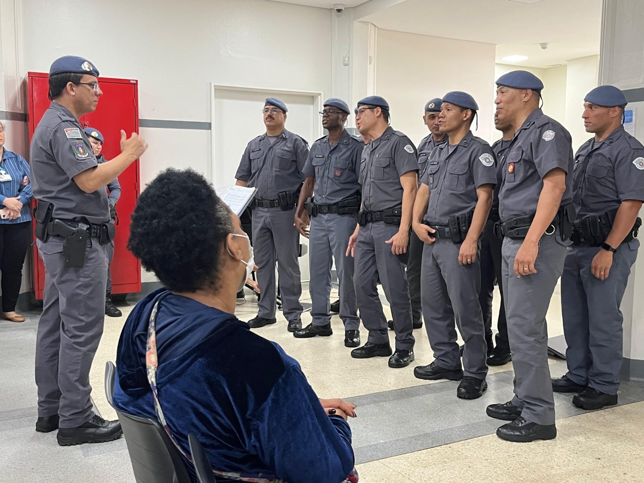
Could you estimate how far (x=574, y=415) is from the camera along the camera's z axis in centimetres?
294

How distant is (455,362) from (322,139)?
1.94 metres

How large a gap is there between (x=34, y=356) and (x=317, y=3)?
14.4 feet

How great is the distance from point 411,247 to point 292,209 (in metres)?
0.99

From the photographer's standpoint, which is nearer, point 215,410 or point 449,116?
point 215,410

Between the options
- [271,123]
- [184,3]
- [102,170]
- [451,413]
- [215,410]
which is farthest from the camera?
[184,3]

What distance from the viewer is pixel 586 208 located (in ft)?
10.2

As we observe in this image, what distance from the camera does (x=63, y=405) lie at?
2555mm

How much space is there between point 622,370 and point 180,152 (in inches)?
169

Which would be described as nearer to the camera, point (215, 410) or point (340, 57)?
point (215, 410)

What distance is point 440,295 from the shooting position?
337 cm

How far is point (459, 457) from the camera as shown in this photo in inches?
98.0

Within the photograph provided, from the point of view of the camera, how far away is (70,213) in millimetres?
2498

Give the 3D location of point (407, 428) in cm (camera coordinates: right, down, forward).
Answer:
(41, 89, 278)

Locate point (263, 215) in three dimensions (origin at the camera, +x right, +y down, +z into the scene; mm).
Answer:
(-465, -209, 4645)

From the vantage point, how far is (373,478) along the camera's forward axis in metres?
2.30

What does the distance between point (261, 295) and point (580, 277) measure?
2482 mm

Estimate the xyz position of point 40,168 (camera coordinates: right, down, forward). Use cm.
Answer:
(-121, -31, 250)

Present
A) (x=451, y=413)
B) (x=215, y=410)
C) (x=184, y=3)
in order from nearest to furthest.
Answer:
(x=215, y=410) → (x=451, y=413) → (x=184, y=3)

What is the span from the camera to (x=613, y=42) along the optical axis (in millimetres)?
3424

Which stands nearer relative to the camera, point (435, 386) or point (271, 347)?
point (271, 347)

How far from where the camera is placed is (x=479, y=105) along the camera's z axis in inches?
287

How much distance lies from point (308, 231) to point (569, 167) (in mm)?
2994
